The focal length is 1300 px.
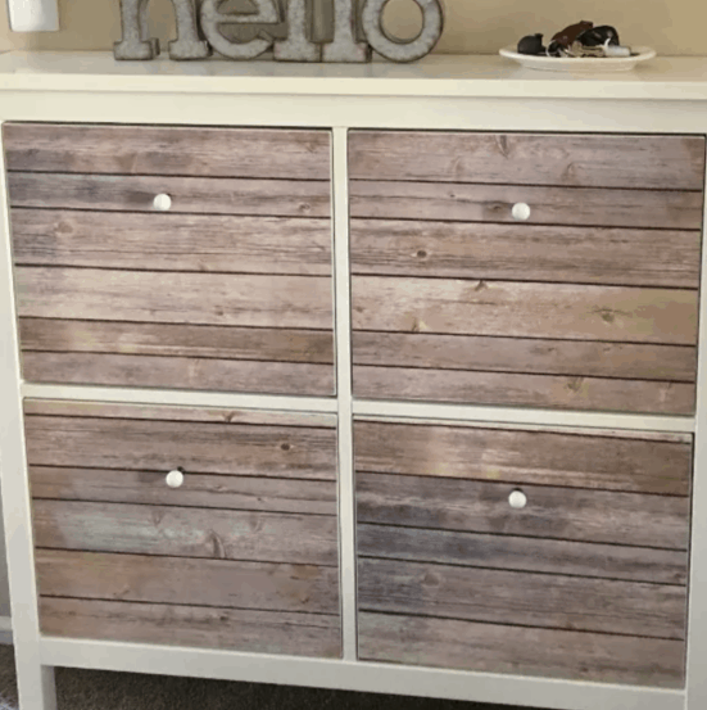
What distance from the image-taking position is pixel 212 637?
6.82 feet

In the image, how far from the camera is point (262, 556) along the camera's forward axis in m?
2.02

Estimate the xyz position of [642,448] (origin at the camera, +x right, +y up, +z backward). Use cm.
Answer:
(41, -13, -186)

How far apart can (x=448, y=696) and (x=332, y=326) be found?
607 mm

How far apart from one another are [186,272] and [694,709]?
39.4 inches

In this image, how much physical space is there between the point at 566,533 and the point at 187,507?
1.91 ft

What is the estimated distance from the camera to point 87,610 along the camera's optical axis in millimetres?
2112

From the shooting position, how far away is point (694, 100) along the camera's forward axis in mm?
1709

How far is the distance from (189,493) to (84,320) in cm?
31

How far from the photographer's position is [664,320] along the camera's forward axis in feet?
5.91

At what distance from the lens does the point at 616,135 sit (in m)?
1.75

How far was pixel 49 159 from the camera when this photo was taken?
6.29ft

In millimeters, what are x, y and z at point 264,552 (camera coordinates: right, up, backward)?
(-137, -306, -2019)

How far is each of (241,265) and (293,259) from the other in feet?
0.26

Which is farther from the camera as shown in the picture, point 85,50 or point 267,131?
point 85,50

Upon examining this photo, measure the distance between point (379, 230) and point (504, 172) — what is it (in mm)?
196

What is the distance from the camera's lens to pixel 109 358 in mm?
1983

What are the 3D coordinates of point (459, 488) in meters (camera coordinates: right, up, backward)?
(0.16, -0.20, -1.92)

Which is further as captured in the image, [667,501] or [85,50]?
[85,50]

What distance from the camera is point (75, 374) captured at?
2.00 m
